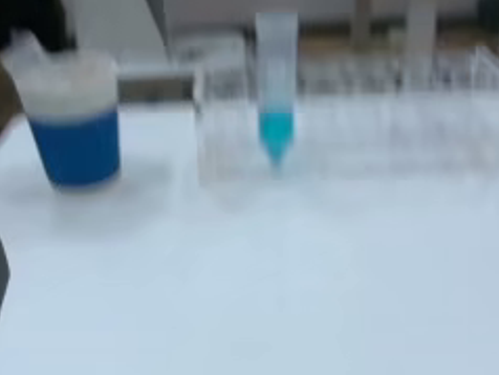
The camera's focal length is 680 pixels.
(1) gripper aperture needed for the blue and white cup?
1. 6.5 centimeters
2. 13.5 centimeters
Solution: 1. 6.5 centimeters
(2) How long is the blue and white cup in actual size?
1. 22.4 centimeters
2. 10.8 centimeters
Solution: 2. 10.8 centimeters
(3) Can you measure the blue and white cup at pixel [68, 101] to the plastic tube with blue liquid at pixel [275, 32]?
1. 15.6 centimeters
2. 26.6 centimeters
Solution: 1. 15.6 centimeters
